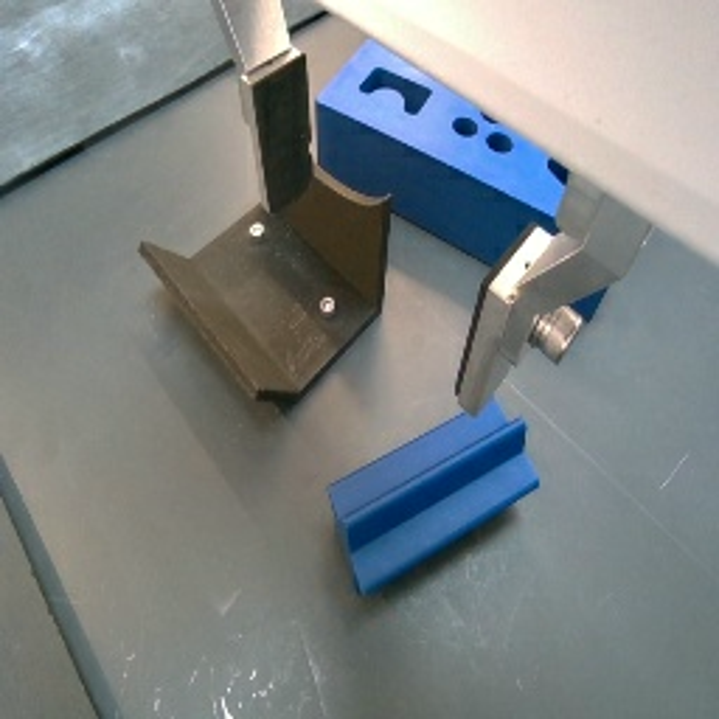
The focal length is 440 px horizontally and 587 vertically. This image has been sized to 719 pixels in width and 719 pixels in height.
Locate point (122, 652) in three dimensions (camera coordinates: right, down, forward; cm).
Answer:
(-11.0, 10.6, 20.9)

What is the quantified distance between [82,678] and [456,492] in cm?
18.9

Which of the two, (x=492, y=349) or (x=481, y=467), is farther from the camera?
(x=481, y=467)

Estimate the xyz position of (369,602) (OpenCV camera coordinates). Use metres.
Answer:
(0.009, 0.092, 0.221)

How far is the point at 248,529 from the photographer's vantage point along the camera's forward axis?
23.6 cm

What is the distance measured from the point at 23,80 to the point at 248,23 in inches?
13.36

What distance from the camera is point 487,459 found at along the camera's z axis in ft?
0.718

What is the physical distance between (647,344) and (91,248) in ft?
1.314

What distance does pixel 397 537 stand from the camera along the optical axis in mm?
207

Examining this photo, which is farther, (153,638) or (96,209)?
(96,209)

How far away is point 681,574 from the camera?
228 mm

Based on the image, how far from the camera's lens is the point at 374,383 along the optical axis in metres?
0.278

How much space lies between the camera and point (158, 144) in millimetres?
381

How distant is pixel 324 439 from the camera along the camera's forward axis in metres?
0.260

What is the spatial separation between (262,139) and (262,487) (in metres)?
0.151

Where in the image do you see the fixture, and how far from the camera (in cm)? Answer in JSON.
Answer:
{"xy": [276, 296], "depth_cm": 29.8}

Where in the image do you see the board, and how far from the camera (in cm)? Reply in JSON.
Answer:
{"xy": [433, 147], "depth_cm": 30.3}

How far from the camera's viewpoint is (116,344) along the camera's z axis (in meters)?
0.288

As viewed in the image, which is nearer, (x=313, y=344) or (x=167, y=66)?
(x=313, y=344)
